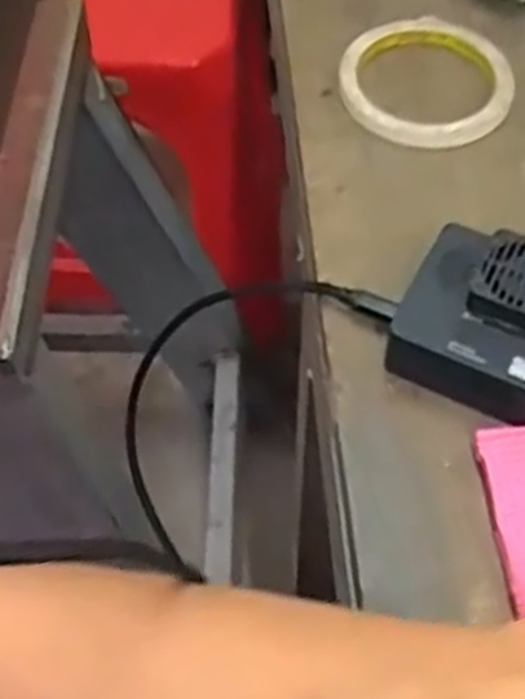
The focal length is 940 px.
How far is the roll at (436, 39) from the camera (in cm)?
54.6
